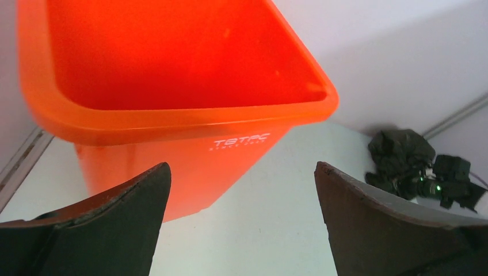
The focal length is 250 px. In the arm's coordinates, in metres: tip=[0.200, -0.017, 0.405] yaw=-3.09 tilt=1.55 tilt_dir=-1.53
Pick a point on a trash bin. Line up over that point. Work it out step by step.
Trash bin: pixel (173, 118)
Going straight down, the gripper lands: below the picture
Error right in the picture ≈ -0.046 m
Error up in the picture ≈ 0.049 m
Picture right, in the arm's axes = (cos(yaw), sin(yaw)) = (cos(-3.09), sin(-3.09)) = (-0.999, -0.052)
Picture up, in the arm's axes = (-sin(yaw), cos(yaw)) = (0.052, -0.999)
Move = error right × picture right + error up × picture up = -0.046 × (-0.999, -0.052) + 0.049 × (0.052, -0.999) = (0.049, -0.047) m
New position = tip + move = (0.200, -0.017) + (0.049, -0.047) = (0.249, -0.064) m
Distance to move = √(0.049² + (-0.047)²) = 0.068 m
Lined up already (within 0.02 m)? 0.068 ≥ 0.02, so no
